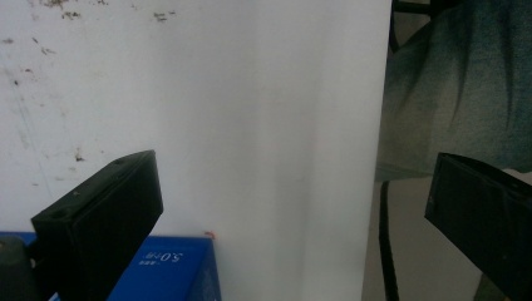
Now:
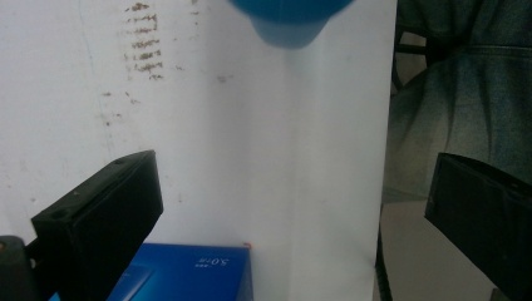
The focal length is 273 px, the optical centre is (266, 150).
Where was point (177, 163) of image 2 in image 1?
[113, 134]
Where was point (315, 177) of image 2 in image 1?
[290, 149]
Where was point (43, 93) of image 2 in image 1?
out of view
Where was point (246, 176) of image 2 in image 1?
[202, 149]
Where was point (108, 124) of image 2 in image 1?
[17, 83]
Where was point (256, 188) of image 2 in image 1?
[216, 165]
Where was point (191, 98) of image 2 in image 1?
[121, 45]
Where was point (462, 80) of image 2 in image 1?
[478, 29]
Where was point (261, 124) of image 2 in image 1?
[217, 80]
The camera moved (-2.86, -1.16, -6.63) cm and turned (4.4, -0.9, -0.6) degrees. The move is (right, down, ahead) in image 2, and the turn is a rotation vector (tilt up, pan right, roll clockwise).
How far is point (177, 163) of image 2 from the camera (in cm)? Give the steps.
In image 1: (113, 134)
Lens distortion: small
Corrected for the turn = (113, 134) rotated by (-4.4, 0.9, 0.6) degrees = (119, 153)
Shift in x = 119 - 177 = -58 px
Pixels from centre = 119 - 266 = -147 px
Depth = (focal length * move right - pixels from centre * move ahead) / shift = (273 * (-2.86) - (-147) * (-6.63)) / (-58) = (-780.78 - 974.61) / (-58) = -1755.39 / (-58) = 30.3 cm
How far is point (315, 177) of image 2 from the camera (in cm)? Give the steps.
In image 1: (290, 149)
Lens distortion: small
Corrected for the turn = (290, 149) rotated by (-4.4, 0.9, 0.6) degrees = (294, 170)
Shift in x = 294 - 315 = -21 px
Pixels from centre = 294 - 266 = 28 px
Depth = (focal length * move right - pixels from centre * move ahead) / shift = (273 * (-2.86) - 28 * (-6.63)) / (-21) = (-780.78 - (-185.64)) / (-21) = -595.14 / (-21) = 28.3 cm
